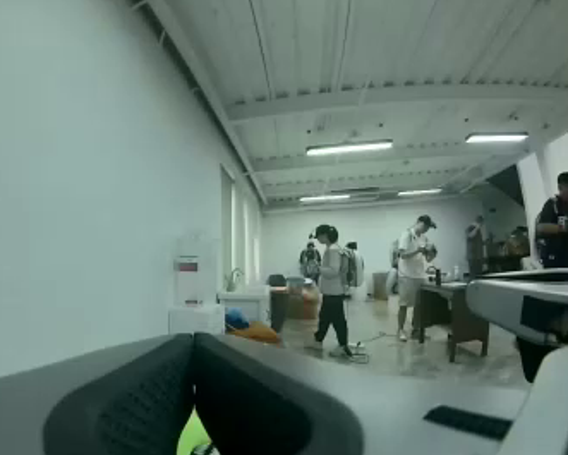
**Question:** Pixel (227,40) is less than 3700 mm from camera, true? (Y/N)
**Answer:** Y

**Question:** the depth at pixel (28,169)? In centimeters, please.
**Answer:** 51.2 cm

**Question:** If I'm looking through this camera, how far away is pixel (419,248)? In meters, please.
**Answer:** 3.447 m

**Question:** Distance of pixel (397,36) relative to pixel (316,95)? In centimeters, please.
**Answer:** 103.3 cm

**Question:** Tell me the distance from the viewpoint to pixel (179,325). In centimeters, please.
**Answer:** 149.1 cm

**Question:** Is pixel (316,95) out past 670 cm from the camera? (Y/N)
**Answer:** N

